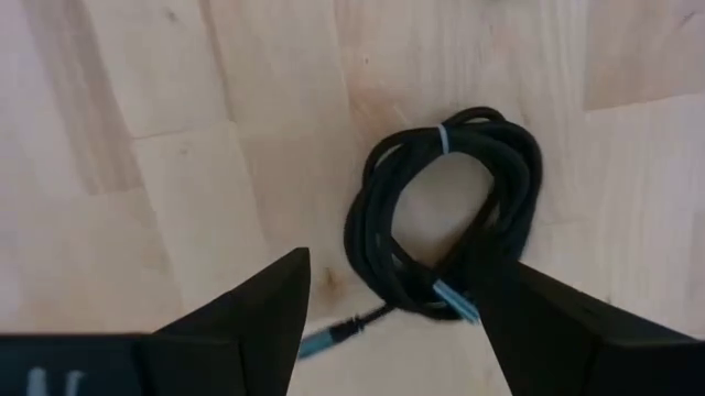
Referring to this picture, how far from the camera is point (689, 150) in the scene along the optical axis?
145 mm

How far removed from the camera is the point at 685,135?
0.470ft

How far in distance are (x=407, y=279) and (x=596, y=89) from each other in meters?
0.107

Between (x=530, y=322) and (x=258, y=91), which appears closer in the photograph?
(x=530, y=322)

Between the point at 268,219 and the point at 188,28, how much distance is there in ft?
0.271

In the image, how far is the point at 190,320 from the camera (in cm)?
6.3

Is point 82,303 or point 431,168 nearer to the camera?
point 431,168

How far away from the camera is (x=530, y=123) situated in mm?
144

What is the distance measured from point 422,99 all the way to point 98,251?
0.162 meters

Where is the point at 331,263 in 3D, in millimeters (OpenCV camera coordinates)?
(-10, 29, 163)

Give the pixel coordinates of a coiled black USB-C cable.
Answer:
[447,220]

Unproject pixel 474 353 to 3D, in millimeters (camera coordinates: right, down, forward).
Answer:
(59, 75, 174)

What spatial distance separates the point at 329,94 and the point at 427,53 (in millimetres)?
41

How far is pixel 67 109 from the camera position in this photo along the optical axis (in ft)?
0.487

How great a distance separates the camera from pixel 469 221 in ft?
0.512

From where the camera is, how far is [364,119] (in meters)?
0.146

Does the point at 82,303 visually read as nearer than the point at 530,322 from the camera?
No

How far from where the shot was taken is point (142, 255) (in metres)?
0.166
